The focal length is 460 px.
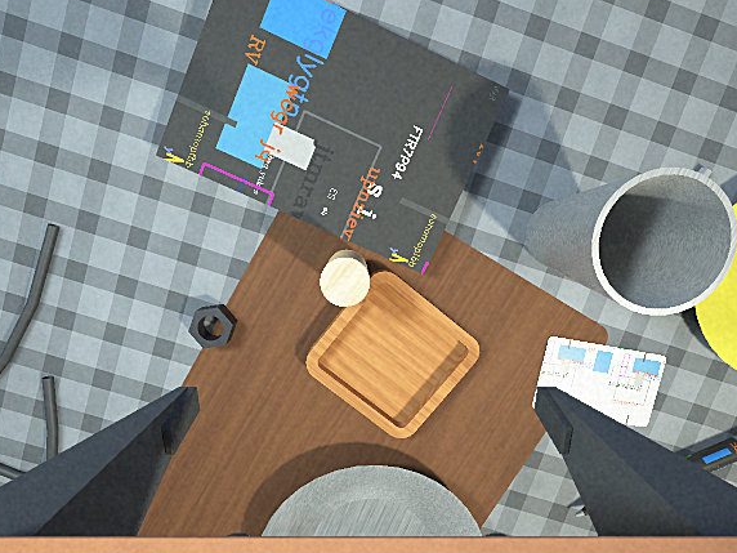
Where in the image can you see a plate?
[373,507]

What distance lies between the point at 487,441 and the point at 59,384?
0.996 ft

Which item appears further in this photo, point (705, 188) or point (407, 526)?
point (407, 526)

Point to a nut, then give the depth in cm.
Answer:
[205,334], 30.7 cm

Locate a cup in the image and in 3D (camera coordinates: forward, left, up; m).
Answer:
(641, 239), at (0.262, -0.155, 0.021)

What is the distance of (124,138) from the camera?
296 millimetres

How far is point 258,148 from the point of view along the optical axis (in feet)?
0.926

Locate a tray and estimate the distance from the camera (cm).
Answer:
(392,355), 31.6 cm

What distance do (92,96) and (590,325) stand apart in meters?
0.363

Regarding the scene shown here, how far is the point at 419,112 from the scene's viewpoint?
282 mm

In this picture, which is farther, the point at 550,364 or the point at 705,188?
the point at 550,364

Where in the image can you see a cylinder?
(345, 279)

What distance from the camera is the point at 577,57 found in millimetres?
298

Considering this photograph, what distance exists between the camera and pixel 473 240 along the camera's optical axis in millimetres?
311

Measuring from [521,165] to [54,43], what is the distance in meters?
0.305

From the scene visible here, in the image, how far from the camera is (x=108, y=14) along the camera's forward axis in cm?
28.7

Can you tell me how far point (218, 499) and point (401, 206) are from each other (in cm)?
24.6

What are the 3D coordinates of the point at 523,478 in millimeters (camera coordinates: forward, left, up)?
(334, -114, -149)

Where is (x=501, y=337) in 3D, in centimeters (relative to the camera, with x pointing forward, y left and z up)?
(32.0, -9.3, -4.2)

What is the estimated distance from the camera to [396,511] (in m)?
0.330

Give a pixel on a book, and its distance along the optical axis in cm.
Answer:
[330,117], 28.1 cm

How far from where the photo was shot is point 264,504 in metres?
0.331
